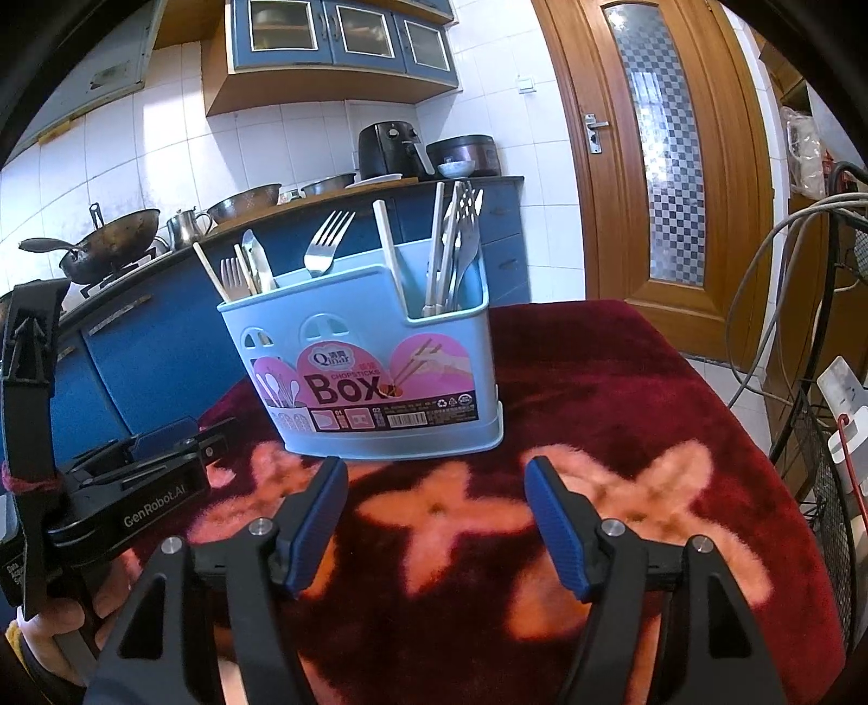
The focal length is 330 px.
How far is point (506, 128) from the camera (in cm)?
119.6
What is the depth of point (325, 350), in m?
0.201
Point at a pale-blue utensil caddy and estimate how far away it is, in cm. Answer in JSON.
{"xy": [348, 375], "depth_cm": 20.9}
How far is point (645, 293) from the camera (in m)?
1.211
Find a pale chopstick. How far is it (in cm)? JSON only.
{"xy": [197, 248], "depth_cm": 20.4}
